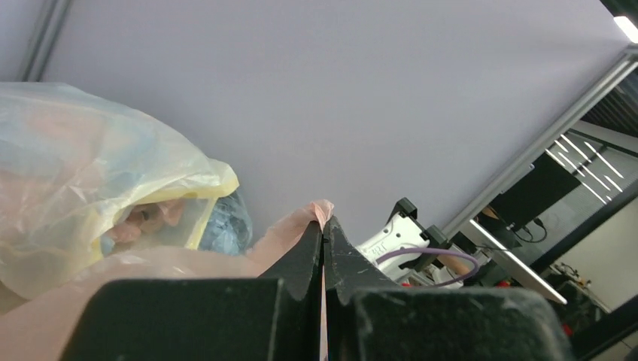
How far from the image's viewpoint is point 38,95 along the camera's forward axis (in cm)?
50.6

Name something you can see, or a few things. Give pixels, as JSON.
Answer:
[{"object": "pink film", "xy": [287, 229]}]

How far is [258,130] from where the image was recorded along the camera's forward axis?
787 mm

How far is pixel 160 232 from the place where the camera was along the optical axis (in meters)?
0.63

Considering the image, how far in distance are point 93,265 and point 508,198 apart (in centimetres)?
96.8

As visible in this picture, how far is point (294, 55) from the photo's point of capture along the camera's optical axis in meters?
0.72

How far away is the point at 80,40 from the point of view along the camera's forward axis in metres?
0.71

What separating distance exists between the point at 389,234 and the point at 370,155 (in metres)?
0.36

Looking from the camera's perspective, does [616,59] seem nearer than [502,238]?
Yes

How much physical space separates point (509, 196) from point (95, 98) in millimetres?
1043

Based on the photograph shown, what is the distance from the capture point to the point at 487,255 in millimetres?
1001

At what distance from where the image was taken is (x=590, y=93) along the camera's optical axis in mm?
719

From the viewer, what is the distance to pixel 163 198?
504 millimetres

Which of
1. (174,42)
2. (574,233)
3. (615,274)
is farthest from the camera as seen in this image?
(574,233)

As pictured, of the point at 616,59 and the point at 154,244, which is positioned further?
the point at 616,59

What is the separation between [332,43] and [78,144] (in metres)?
0.51

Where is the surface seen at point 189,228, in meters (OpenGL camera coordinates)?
(-0.266, -0.094, -0.637)

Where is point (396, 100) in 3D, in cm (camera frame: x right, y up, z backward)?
(16.6, 18.6, -75.3)
